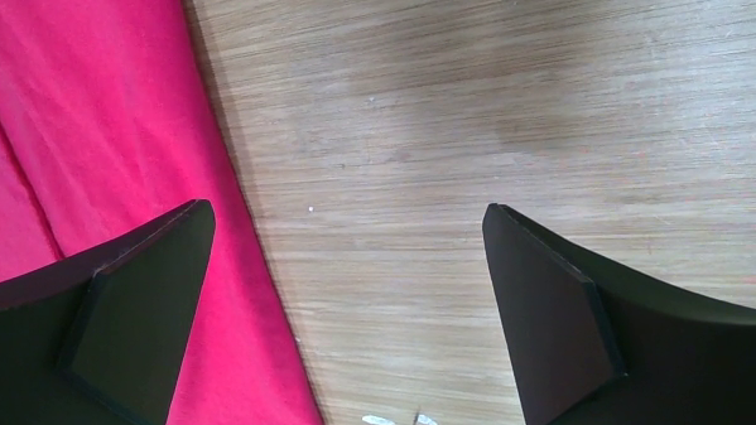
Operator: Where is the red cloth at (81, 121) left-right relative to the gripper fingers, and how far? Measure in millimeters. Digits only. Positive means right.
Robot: -128
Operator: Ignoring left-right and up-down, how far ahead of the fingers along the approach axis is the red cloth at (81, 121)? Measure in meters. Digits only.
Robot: 0.080
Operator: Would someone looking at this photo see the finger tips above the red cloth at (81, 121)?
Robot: no
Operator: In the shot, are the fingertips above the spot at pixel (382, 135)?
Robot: no
